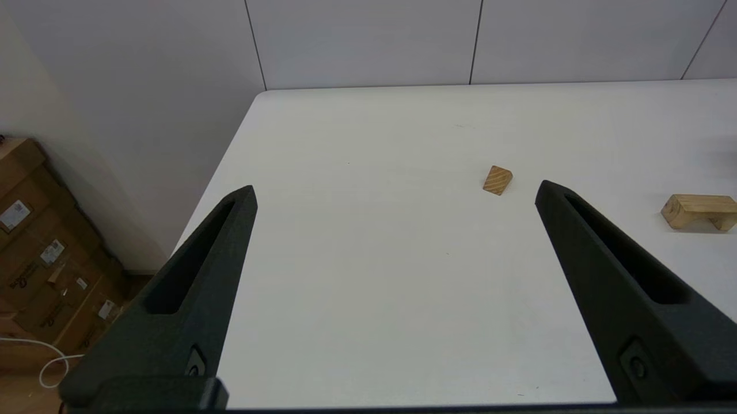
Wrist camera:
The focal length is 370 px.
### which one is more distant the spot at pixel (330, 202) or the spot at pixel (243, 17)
spot at pixel (243, 17)

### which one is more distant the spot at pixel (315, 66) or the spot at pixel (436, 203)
spot at pixel (315, 66)

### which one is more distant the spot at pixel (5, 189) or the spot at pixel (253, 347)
spot at pixel (5, 189)

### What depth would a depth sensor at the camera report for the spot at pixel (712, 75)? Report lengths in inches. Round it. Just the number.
28

